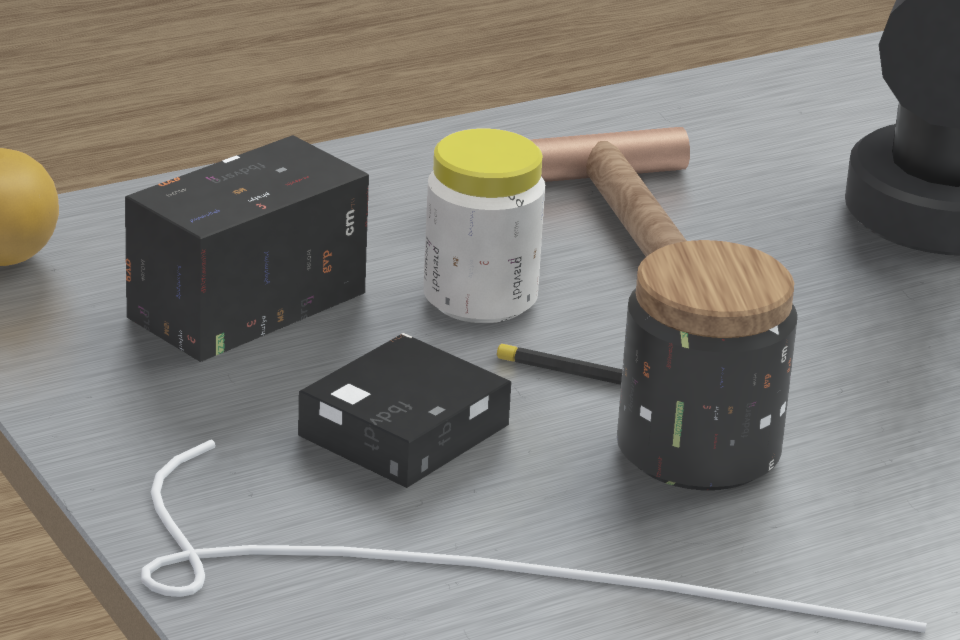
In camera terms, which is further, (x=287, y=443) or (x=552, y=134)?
(x=552, y=134)

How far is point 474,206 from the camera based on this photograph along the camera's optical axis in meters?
1.55

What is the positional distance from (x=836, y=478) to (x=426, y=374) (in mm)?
218

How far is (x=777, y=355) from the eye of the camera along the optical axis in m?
1.42

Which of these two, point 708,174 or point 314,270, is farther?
point 708,174

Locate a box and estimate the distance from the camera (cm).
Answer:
(404, 409), 145.4 cm

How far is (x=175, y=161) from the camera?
335.4 cm

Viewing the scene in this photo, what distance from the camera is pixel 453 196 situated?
5.110ft

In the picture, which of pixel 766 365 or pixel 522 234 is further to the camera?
pixel 522 234

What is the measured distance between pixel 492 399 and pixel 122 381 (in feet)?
0.66

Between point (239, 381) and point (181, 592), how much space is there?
0.20 metres

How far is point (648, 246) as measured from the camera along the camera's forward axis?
1647 mm

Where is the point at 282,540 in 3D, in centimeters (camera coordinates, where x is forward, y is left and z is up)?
(139.5, 9.6, -10.8)

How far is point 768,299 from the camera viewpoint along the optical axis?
4.641 ft

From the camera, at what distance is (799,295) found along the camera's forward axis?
1.64 metres

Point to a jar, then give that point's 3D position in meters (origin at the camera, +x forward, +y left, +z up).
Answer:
(707,365), at (1.411, -0.112, -0.022)

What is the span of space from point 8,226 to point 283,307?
161mm

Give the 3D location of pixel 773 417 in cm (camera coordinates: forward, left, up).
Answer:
(144.3, -14.8, -4.9)

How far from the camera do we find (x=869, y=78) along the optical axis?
1.91m
